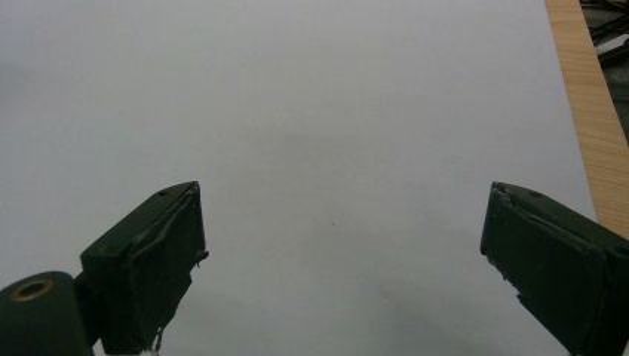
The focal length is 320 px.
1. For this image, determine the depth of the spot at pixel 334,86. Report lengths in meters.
Depth: 0.212m.
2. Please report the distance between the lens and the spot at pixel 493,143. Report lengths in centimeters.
That's 18.2cm.
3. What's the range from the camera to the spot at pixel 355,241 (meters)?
About 0.153m from the camera.
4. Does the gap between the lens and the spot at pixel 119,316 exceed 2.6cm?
yes
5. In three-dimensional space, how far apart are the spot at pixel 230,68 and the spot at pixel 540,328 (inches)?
About 8.9in apart.
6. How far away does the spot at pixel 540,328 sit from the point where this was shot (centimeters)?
Approximately 13.1cm.
